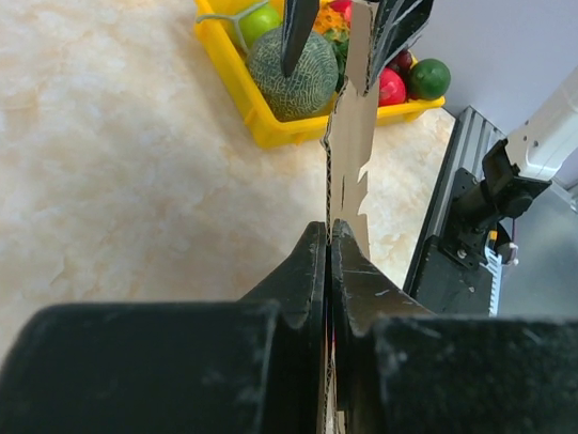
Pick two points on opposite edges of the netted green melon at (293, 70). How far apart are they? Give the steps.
Actual span ≈ 10.1 cm
Opposite edges: (261, 90), (332, 49)
Span in pixels = sqrt((332 - 261)^2 + (90 - 49)^2) = 82 px
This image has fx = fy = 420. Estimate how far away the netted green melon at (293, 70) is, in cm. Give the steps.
Distance = focal length * actual span / span in pixels = 420 * 10.1 / 82 = 51.7 cm
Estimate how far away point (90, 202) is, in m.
0.392
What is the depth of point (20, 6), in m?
0.469
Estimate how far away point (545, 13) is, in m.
0.721
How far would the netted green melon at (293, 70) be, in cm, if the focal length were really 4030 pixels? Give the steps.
Distance = focal length * actual span / span in pixels = 4030 * 10.1 / 82 = 496.4 cm
